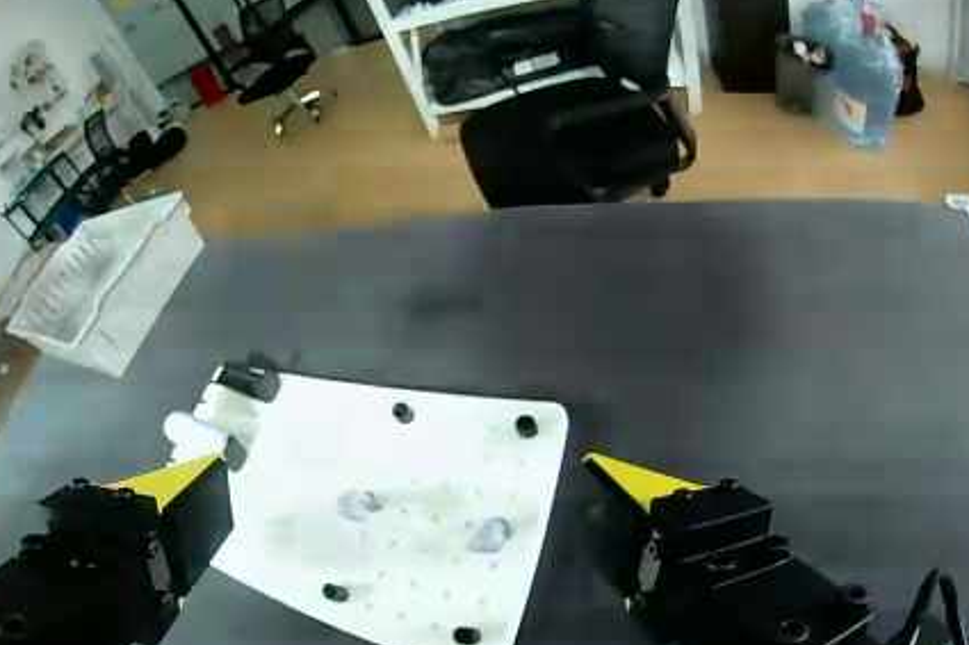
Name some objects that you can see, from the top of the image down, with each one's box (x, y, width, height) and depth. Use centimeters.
- black office chair: [75, 109, 60, 108], 307.7 cm
- white plastic basket: [7, 194, 196, 182], 45.1 cm

